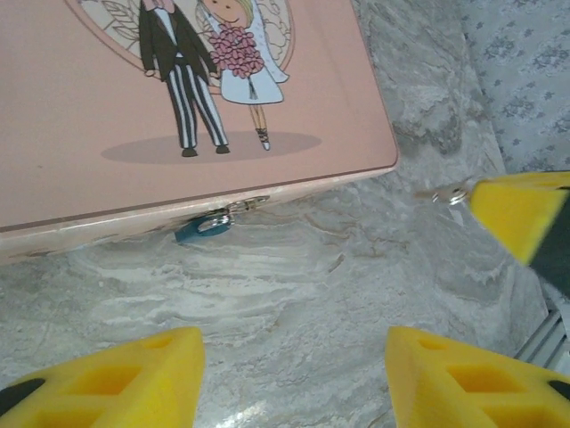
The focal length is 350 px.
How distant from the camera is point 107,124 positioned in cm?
11.8

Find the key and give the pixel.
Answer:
(450,194)

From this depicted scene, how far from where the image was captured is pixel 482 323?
1.394ft

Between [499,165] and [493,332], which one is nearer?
[493,332]

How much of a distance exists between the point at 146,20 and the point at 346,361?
25.9 centimetres

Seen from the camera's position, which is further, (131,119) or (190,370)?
(131,119)

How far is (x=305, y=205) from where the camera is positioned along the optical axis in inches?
11.13

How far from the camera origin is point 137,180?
0.121m

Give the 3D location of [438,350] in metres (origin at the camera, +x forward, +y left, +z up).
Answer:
(0.075, -0.034, -0.029)

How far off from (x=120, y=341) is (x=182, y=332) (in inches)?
4.65

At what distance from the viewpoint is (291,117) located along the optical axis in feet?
0.578

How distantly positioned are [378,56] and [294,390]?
1.216 feet

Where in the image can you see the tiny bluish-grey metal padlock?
(203, 227)

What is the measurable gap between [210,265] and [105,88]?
12.8 centimetres

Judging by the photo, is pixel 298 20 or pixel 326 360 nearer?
pixel 298 20

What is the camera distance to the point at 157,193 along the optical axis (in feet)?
0.410

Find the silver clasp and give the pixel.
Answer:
(252, 205)

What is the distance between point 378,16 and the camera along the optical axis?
1.433 feet

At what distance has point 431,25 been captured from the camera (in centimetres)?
54.1

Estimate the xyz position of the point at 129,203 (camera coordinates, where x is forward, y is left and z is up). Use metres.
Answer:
(0.118, 0.052, 0.004)
